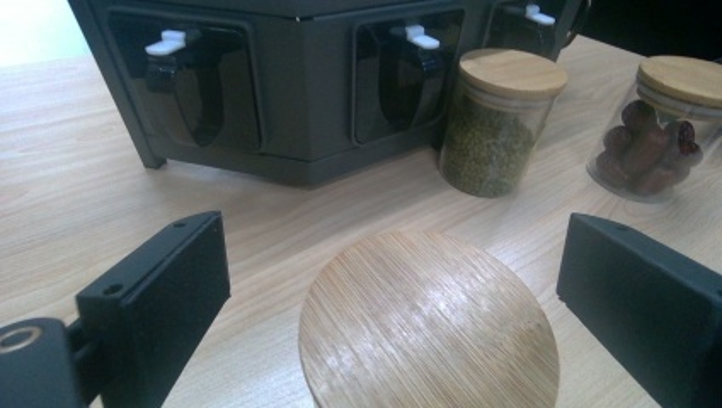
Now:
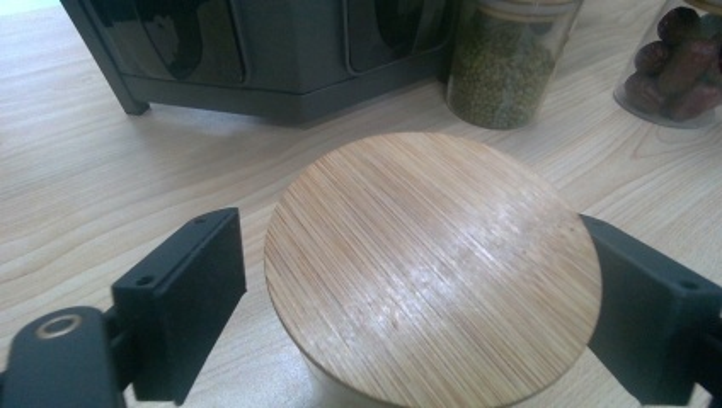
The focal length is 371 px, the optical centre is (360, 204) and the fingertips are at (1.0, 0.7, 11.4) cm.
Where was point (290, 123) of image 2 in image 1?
[298, 184]
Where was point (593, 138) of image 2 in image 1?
[568, 209]
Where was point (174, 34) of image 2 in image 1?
[199, 103]
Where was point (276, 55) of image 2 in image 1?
[291, 127]
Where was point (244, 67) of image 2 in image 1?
[261, 136]
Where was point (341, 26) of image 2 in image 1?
[349, 105]
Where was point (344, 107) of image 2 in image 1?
[347, 173]
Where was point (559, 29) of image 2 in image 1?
[537, 118]
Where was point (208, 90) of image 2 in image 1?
[226, 154]
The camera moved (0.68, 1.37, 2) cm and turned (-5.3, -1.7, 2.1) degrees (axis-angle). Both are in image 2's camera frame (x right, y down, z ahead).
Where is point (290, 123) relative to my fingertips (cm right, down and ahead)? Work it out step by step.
Same point in image 1: (298, 184)
Lens distortion: small
Corrected for the turn = (298, 184) rotated by (5.3, 1.7, -2.1) degrees = (307, 152)
Parallax in y = 152 - 123 = 29 px
Pixels from centre = 152 - 204 = -52 px
Depth = (focal length * move down - pixels from centre * move ahead) / parallax = (371 * 1.37 - (-52) * 2) / 29 = (508.27 - (-104)) / 29 = 612.27 / 29 = 21.1 cm
Right of the camera = (x - centre x) * depth / focal length = (290 - 360) * 21.1 / 371 = -4.0 cm
Down from the camera = (y - centre y) * depth / focal length = (123 - 204) * 21.1 / 371 = -4.6 cm
Offset = (right, down, depth) - fingertips = (-4.0, -4.6, 21.1) - (1.0, 0.7, 11.4) = (-5.0, -5.3, 9.7) cm
Is that point where the fingertips would close? no
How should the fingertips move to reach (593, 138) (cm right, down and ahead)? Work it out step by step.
Same point in image 1: (568, 209)
Lens distortion: small
Corrected for the turn = (568, 209) rotated by (5.3, 1.7, -2.1) degrees = (583, 166)
Parallax in y = 166 - 138 = 28 px
Pixels from centre = 166 - 204 = -38 px
Depth = (focal length * move down - pixels from centre * move ahead) / parallax = (371 * 1.37 - (-38) * 2) / 28 = (508.27 - (-76)) / 28 = 584.27 / 28 = 20.9 cm
Right of the camera ≈ 13.3 cm
Down from the camera ≈ -3.8 cm
Offset = (right, down, depth) - fingertips = (13.3, -3.8, 20.9) - (1.0, 0.7, 11.4) = (12.3, -4.5, 9.5) cm
Is that point where the fingertips would close? no
